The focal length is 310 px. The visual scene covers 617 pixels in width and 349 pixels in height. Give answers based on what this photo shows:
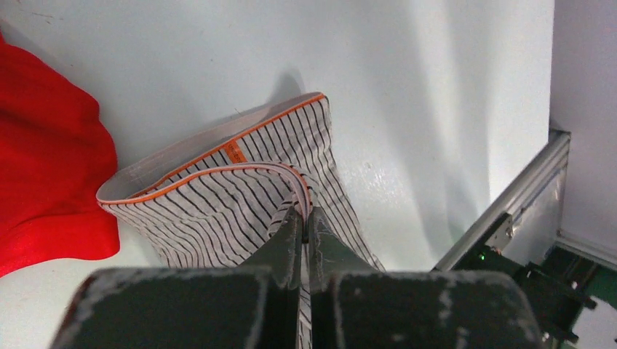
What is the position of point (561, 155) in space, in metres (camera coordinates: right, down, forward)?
(0.481, -0.036, 0.594)

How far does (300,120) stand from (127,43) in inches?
4.89

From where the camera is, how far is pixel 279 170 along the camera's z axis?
16.7cm

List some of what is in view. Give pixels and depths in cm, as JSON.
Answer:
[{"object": "underwear", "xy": [218, 203], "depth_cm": 19.3}, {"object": "metal rail", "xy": [509, 211], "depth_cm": 53.5}]

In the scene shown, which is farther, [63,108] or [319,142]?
[319,142]

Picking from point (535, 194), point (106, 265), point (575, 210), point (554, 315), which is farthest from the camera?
point (575, 210)

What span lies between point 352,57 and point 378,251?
0.727 feet

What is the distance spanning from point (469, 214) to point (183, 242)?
1.369ft

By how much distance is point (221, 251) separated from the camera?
0.218 metres

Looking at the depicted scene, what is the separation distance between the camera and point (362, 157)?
306 millimetres

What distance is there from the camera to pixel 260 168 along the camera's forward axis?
0.176 metres

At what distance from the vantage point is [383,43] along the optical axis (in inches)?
10.89

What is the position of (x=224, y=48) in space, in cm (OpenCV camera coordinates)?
(-5.7, -8.3, 20.4)

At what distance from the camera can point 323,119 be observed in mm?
260

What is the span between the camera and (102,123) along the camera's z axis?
0.180 m

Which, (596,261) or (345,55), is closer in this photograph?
(345,55)

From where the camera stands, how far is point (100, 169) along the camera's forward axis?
0.567ft

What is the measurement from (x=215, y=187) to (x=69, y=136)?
0.250 feet
